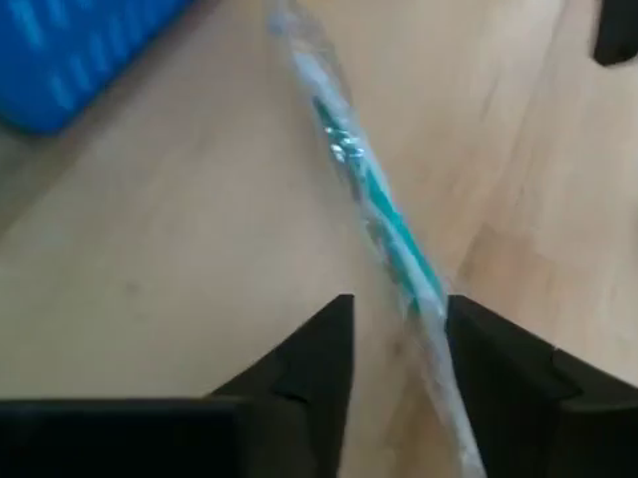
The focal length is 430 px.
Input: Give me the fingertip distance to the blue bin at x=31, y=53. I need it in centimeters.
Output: It measures 10.2 cm.
